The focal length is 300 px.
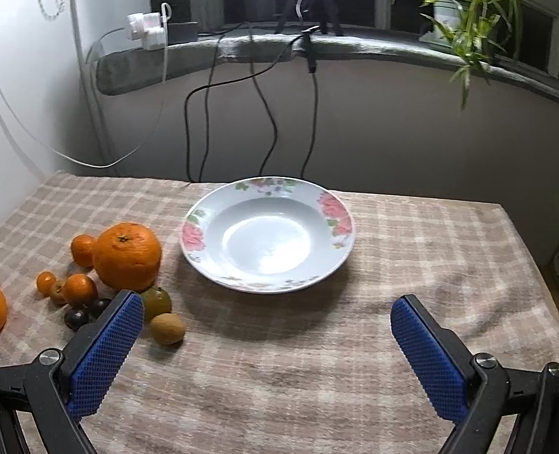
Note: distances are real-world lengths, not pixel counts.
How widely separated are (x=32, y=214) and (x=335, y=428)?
1.703 feet

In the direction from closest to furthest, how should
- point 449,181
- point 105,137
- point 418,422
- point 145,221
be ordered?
1. point 418,422
2. point 145,221
3. point 449,181
4. point 105,137

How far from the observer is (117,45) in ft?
1.836

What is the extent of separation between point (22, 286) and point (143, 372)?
214 millimetres

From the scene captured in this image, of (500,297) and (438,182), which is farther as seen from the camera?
(438,182)

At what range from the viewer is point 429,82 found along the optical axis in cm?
40.3

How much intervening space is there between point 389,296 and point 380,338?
4.4 cm

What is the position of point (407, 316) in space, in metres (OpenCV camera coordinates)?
(0.046, 0.032, 0.098)

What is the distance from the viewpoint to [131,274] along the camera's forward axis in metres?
0.249

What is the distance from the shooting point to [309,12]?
40.4 cm

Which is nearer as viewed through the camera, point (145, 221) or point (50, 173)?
point (145, 221)

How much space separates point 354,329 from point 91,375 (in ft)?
0.723

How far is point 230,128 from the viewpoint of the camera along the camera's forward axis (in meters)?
0.525

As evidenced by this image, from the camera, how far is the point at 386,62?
0.401 metres

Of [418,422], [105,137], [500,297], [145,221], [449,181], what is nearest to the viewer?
[418,422]

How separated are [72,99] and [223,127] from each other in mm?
351

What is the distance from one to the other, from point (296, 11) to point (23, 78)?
50.8cm

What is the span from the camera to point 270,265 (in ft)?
0.972

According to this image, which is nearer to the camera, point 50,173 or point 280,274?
point 280,274

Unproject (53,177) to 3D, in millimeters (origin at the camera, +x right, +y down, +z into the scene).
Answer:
(-439, -90, 455)

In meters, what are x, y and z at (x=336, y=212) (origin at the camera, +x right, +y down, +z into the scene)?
(0.063, -0.016, 0.327)

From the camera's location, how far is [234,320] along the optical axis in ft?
0.840

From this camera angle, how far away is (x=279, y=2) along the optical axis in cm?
97.6
